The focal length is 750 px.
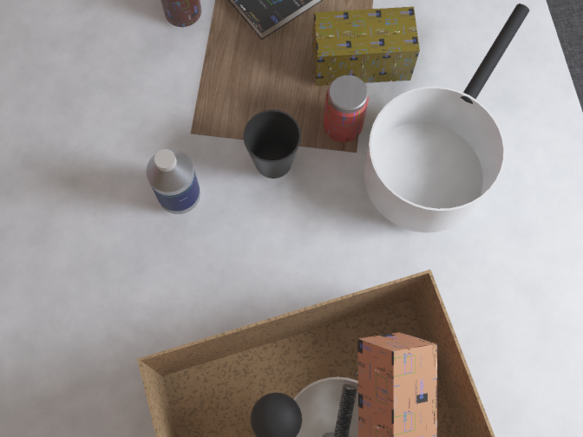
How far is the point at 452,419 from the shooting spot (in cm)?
109.3

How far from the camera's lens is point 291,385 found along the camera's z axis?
1108 mm

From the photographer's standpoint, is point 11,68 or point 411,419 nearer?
point 411,419

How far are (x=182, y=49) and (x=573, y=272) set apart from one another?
739mm

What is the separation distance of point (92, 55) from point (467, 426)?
85.6 cm

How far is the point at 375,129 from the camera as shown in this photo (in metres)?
1.147

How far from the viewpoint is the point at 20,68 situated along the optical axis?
1.280 m

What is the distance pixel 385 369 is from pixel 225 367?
312 millimetres

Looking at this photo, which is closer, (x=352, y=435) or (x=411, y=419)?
(x=411, y=419)

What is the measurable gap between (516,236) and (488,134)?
0.549 ft

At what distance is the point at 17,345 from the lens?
1128mm

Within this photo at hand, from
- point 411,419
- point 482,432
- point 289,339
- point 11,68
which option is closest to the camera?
point 411,419

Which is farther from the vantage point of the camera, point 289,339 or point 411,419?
point 289,339

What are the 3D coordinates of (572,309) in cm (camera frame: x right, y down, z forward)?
(42.7, 13.9, 114.8)

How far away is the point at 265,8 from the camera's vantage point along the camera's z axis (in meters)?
1.292

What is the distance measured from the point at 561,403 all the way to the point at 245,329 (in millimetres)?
492

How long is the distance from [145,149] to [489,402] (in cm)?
66.9

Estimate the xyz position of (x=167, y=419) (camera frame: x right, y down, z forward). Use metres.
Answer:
(-0.173, 0.280, 1.040)

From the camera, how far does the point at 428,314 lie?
106.1cm

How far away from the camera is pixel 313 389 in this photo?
101.2 centimetres

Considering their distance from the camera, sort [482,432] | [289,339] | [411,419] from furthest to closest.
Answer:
[289,339], [482,432], [411,419]

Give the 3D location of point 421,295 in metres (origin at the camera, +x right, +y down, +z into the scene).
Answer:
(0.184, 0.109, 1.068)

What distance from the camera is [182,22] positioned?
1285 millimetres
